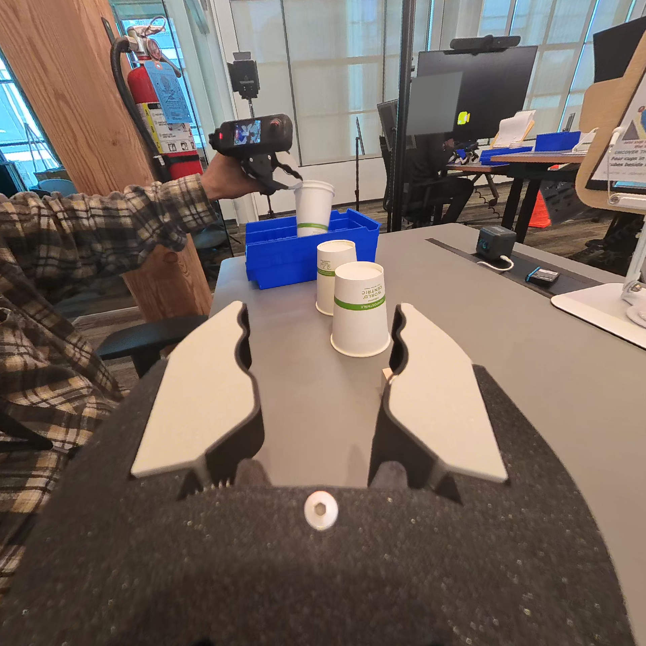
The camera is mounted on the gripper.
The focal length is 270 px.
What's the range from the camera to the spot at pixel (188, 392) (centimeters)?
7.7 centimeters
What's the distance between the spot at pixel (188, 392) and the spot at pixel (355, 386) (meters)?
0.272 meters
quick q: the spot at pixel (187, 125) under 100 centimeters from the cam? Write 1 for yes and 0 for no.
1
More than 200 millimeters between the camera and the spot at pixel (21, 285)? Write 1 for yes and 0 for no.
1
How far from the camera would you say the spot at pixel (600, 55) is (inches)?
55.1 inches
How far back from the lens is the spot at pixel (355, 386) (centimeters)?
33.1 centimeters
